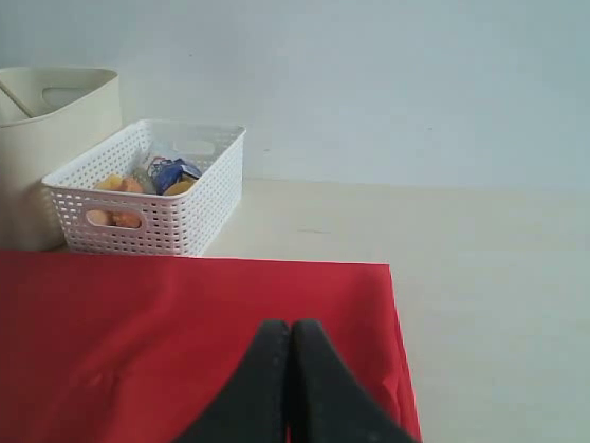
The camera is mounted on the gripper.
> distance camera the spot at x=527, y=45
About 0.576 m.
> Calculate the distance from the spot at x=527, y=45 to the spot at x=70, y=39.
About 0.544 m.
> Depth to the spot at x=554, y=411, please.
About 0.365 m.
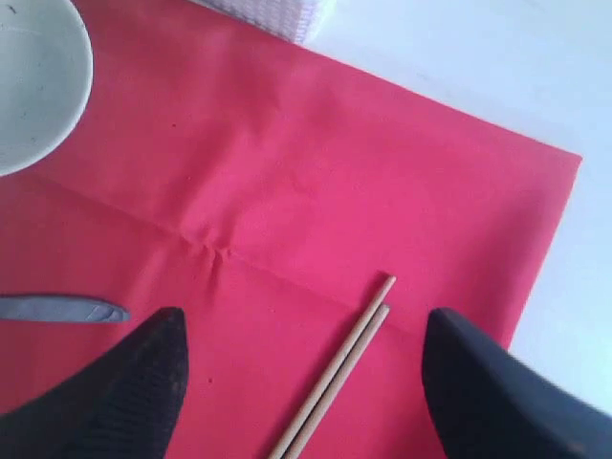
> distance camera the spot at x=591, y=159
About 0.345 m.
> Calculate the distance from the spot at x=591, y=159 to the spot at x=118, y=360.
About 0.359 m.
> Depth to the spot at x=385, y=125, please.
About 0.324 m.
